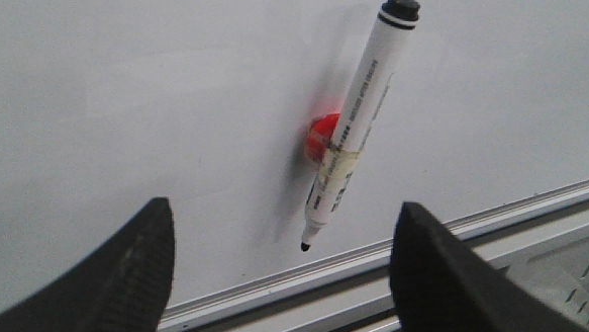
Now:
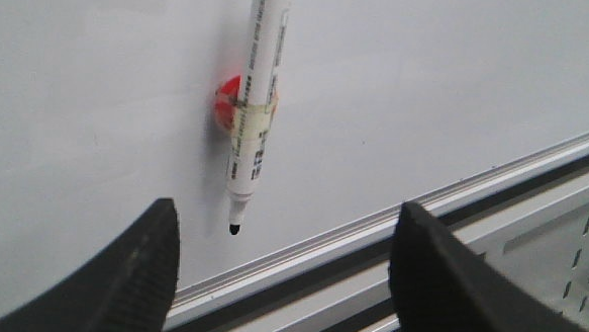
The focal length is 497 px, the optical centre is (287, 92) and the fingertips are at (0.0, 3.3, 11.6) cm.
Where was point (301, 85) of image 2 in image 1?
[382, 123]
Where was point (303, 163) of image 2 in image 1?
[369, 188]
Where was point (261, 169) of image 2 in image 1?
[340, 203]
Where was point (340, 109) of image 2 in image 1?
[412, 144]
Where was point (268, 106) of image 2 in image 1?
[359, 153]
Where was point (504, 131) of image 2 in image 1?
[552, 164]
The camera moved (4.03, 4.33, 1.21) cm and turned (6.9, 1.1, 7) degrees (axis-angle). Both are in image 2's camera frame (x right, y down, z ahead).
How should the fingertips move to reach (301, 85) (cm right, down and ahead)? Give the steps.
In image 1: (382, 123)
Lens distortion: small
Corrected for the turn = (382, 123) rotated by (-6.9, -1.1, -7) degrees = (380, 172)
Parallax in y = 172 - 85 = 87 px
Pixels from centre = 172 - 92 = 80 px
Depth = (focal length · move down - pixels from centre · move ahead) / parallax = (497 · 4.33 - 80 · 1.21) / 87 = (2152.01 - 96.8) / 87 = 2055.21 / 87 = 23.6 cm
Right of the camera = (x - centre x) · depth / focal length = (301 - 287) · 23.6 / 497 = 0.7 cm
Down from the camera = (y - centre y) · depth / focal length = (85 - 92) · 23.6 / 497 = -0.3 cm
From the fingertips = (right, down, depth) - fingertips = (0.7, -0.3, 23.6) - (0.0, 3.3, 11.6) = (0.7, -3.6, 12.0) cm
Between the fingers? no
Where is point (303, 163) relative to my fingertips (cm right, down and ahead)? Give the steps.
In image 1: (369, 188)
Lens distortion: small
Corrected for the turn = (369, 188) rotated by (-6.9, -1.1, -7) degrees = (377, 241)
Parallax in y = 241 - 163 = 78 px
Pixels from centre = 241 - 92 = 149 px
Depth = (focal length · move down - pixels from centre · move ahead) / parallax = (497 · 4.33 - 149 · 1.21) / 78 = (2152.01 - 180.29) / 78 = 1971.72 / 78 = 25.3 cm
Right of the camera = (x - centre x) · depth / focal length = (303 - 287) · 25.3 / 497 = 0.8 cm
Down from the camera = (y - centre y) · depth / focal length = (163 - 92) · 25.3 / 497 = 3.6 cm
From the fingertips = (right, down, depth) - fingertips = (0.8, 3.6, 25.3) - (0.0, 3.3, 11.6) = (0.8, 0.3, 13.7) cm
Between the fingers? no
